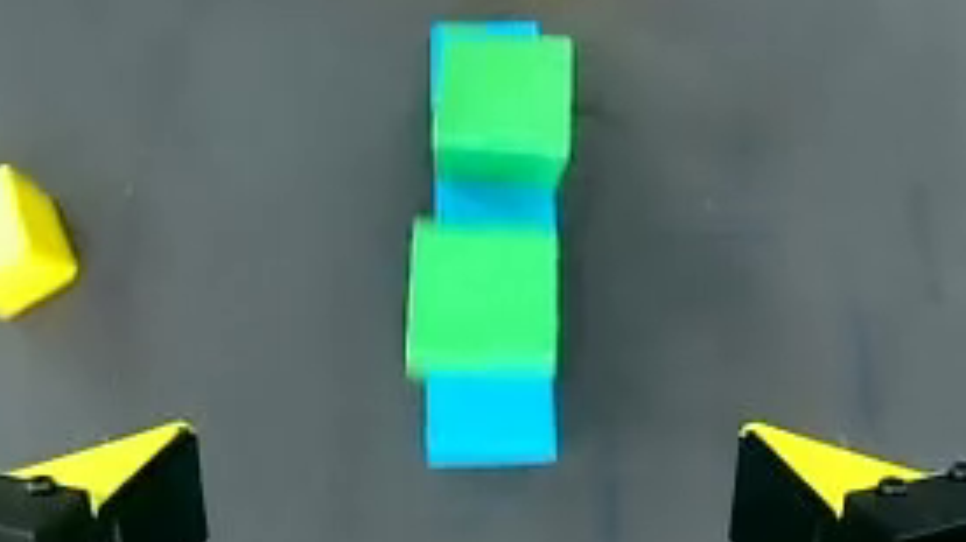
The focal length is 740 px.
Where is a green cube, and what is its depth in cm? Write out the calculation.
Pixel: (484, 281)
Edges: (411, 298), (554, 298)
Size in the image = 554 − 411 = 143 px
Actual size ≈ 2.9 cm
Distance from the camera = focal length × actual size ÷ size in the image = 740 × 2.9 ÷ 143 = 15.0 cm
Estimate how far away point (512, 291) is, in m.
0.15
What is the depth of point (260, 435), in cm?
19.0
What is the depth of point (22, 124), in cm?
22.1
